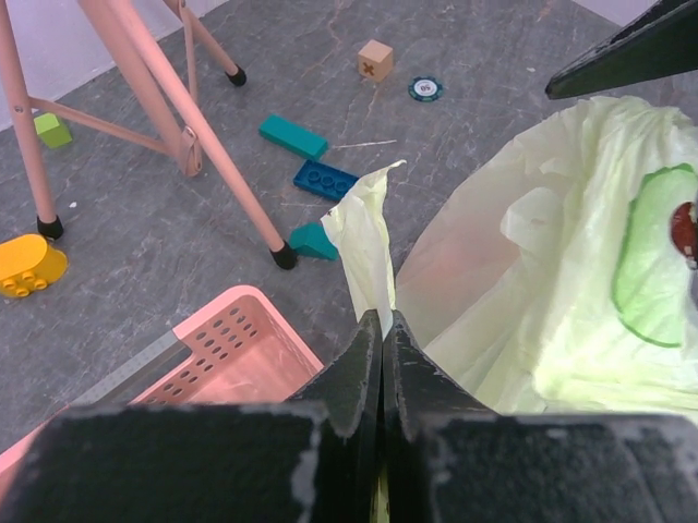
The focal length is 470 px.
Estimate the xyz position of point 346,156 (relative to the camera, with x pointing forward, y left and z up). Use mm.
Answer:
(513, 2, 114)

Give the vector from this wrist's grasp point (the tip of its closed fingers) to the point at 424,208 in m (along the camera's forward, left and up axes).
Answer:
(0.326, -0.066, 0.072)

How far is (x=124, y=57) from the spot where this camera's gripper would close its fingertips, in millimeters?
328

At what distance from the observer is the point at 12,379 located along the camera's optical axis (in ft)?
1.404

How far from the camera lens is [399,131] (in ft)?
1.719

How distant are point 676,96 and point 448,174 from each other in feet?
0.986

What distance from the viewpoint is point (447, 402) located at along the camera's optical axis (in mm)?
76

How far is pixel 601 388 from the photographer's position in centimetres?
12.4

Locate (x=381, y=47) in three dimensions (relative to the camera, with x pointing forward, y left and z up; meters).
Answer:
(0.545, -0.038, 0.248)

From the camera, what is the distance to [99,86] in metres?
0.587

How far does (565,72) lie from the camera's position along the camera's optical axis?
0.600ft

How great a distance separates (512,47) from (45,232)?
55.8 centimetres

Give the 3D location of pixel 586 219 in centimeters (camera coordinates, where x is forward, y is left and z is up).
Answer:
(13.7, -7.2, 1.3)

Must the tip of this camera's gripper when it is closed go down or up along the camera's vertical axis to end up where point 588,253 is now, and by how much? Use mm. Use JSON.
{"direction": "up", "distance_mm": 21}

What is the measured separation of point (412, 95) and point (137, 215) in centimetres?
32.6

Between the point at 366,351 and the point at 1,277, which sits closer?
the point at 366,351

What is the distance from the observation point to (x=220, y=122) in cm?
54.8

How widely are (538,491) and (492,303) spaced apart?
0.158 m

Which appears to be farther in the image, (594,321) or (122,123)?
(122,123)

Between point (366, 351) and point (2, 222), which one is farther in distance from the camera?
point (2, 222)

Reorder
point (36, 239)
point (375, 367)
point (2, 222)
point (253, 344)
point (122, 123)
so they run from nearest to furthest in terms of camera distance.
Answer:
1. point (375, 367)
2. point (253, 344)
3. point (36, 239)
4. point (2, 222)
5. point (122, 123)

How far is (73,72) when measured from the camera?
0.580 meters

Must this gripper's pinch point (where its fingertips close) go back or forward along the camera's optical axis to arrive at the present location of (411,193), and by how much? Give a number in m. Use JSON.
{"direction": "forward", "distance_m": 0.336}

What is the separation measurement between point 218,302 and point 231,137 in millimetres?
250

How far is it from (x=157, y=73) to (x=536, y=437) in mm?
347

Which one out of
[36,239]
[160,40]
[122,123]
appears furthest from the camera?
[160,40]

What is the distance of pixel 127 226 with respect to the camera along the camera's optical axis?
492 mm
